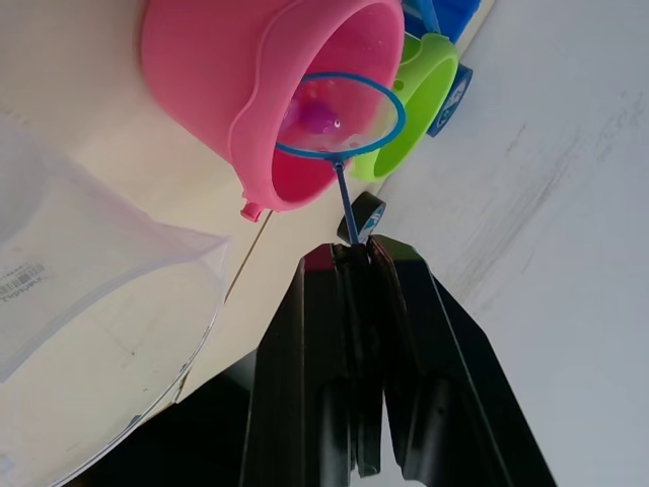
* **lens-to-pink fish seen at x=321, y=114 distance:** 20.5cm
* **camera distance difference the spot at pixel x=516, y=135 vs the spot at pixel x=262, y=188:** 52.1cm
* **the spot at pixel x=463, y=205 observed depth:** 73.8cm
